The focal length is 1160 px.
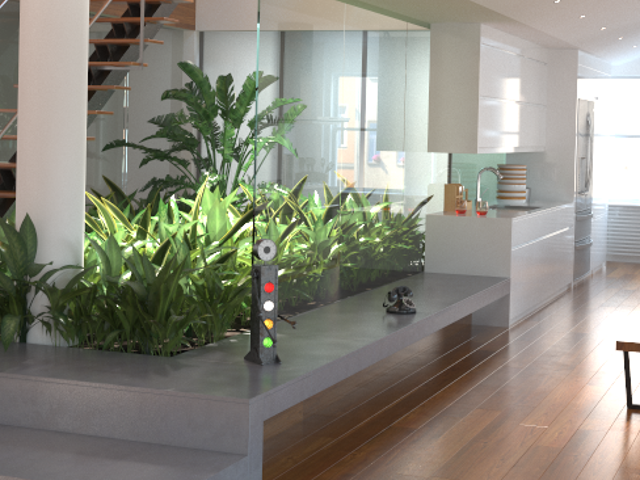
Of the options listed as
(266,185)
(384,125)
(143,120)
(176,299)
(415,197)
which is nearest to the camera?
(176,299)

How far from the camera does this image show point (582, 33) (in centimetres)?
982

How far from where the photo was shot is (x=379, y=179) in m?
7.88

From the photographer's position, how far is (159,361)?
5.37 meters

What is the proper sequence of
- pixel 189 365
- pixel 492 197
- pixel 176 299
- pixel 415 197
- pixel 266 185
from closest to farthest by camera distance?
pixel 189 365
pixel 176 299
pixel 266 185
pixel 415 197
pixel 492 197

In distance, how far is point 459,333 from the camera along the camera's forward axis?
8.35 m

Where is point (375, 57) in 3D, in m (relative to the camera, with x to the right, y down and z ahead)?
(0.37, -1.22, 7.68)

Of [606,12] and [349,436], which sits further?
[606,12]

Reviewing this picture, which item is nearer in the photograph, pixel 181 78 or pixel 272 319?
pixel 272 319

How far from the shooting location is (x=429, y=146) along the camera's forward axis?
878cm

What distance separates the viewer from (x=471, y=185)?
10.0 metres

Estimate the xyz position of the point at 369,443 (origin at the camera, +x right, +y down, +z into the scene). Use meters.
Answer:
(0.23, 0.93, 5.42)

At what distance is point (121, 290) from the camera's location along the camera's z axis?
5590 millimetres

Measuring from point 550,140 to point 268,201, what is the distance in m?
5.30

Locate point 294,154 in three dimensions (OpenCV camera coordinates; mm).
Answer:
(-143, -485, 6559)

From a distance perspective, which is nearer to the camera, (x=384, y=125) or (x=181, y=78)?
(x=384, y=125)

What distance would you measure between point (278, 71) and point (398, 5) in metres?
1.60

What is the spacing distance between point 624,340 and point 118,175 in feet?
15.7

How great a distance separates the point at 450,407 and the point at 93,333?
6.24 ft

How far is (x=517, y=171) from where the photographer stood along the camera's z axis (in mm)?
10277

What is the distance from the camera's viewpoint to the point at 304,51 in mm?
6608

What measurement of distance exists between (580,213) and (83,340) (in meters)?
6.52

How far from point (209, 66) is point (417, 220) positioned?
2.66 meters
